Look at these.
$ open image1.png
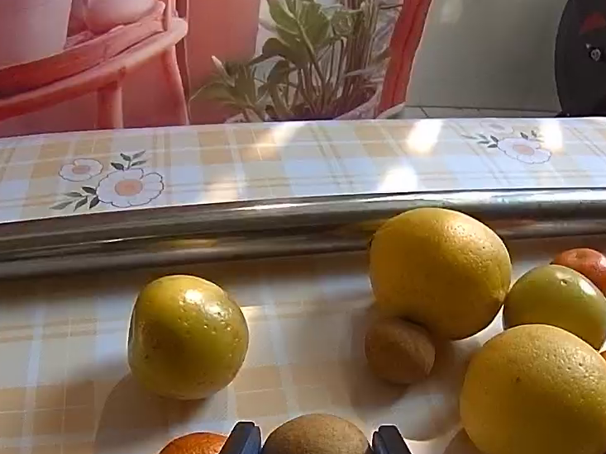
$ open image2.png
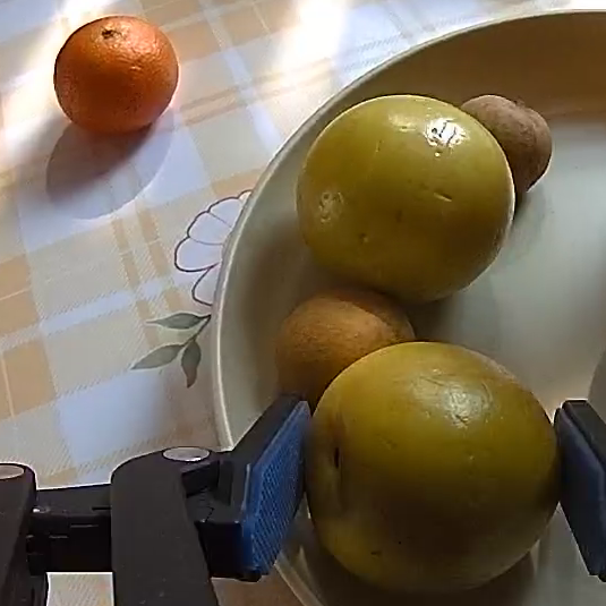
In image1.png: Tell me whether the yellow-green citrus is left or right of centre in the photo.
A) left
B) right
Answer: A)
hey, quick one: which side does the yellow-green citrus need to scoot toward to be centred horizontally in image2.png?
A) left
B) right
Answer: A)
